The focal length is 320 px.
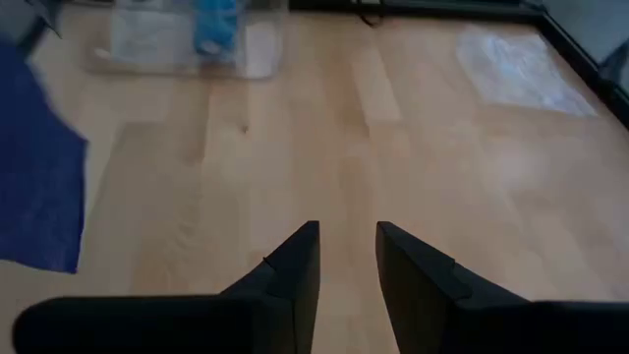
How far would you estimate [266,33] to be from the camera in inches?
16.80

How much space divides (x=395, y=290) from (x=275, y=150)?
0.248 m

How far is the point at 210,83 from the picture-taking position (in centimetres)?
36.3

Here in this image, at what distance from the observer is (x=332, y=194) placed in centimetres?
29.7

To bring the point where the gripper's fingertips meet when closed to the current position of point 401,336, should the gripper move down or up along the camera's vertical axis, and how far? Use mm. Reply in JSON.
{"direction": "down", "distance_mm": 22}

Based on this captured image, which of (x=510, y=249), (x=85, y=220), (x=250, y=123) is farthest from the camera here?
(x=250, y=123)

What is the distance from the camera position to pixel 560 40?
0.489m

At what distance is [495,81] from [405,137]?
185 millimetres

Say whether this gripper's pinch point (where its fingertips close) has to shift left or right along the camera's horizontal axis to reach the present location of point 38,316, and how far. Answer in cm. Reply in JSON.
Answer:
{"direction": "left", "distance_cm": 4.1}

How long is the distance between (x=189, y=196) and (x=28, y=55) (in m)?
0.274

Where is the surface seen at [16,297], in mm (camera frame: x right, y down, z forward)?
(-209, 83, 219)

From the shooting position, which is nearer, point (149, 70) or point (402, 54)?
point (149, 70)

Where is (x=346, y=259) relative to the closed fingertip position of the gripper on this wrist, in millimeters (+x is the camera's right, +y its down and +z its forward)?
(13, 48, 153)

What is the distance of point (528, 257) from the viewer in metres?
0.282

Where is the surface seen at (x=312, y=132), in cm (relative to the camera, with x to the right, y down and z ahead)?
(-0.6, -4.8, 33.8)

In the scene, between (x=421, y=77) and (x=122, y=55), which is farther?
(x=421, y=77)

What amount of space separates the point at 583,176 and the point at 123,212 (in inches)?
18.17

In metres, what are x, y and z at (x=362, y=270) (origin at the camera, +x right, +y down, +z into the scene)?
(0.036, 0.075, 0.258)

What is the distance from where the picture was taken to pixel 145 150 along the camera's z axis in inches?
11.86

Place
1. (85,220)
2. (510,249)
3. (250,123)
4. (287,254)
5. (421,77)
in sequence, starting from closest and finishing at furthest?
(287,254) → (85,220) → (510,249) → (250,123) → (421,77)

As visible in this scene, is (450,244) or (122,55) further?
(122,55)

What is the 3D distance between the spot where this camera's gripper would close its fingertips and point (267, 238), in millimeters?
168

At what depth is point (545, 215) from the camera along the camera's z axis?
31.0 centimetres

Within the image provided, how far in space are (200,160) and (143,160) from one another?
0.051 metres

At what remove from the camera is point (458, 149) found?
1.140 ft

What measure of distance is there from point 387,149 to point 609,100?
13.24 inches

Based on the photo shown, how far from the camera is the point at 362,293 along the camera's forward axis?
248 millimetres
